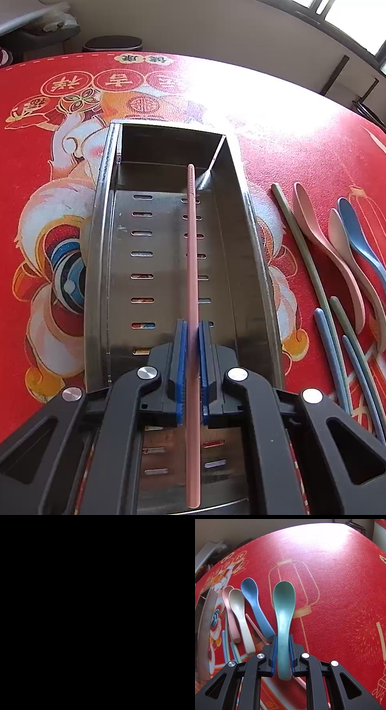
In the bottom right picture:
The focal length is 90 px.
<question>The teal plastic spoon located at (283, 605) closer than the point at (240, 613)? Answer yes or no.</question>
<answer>Yes</answer>
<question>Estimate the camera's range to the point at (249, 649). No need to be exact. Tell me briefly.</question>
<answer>Its depth is about 131 mm.</answer>
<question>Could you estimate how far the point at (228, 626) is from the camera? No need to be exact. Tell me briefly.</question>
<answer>That's 173 mm.</answer>
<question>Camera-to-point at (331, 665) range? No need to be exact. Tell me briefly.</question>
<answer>Somewhere near 63 mm.</answer>
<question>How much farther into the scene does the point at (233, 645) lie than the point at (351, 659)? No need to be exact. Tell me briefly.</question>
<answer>The point at (233, 645) is 42 mm farther back.</answer>
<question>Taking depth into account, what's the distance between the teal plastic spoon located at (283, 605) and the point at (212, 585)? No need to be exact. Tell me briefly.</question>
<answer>~359 mm</answer>
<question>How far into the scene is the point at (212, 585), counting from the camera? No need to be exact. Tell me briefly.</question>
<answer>275 mm.</answer>
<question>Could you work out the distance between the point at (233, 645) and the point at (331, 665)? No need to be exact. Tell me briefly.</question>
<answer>My estimate is 165 mm.</answer>
